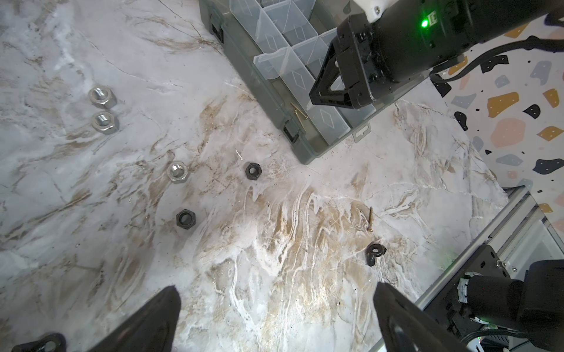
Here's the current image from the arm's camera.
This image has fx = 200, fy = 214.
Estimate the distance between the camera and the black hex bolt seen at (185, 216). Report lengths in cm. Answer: 24.9
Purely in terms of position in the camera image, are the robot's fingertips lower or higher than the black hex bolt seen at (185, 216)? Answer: lower
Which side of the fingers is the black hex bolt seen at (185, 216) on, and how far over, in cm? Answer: left by 11.4
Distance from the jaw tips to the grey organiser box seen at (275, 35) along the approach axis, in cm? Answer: 30.7
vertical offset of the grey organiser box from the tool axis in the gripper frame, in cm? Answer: up by 14.4
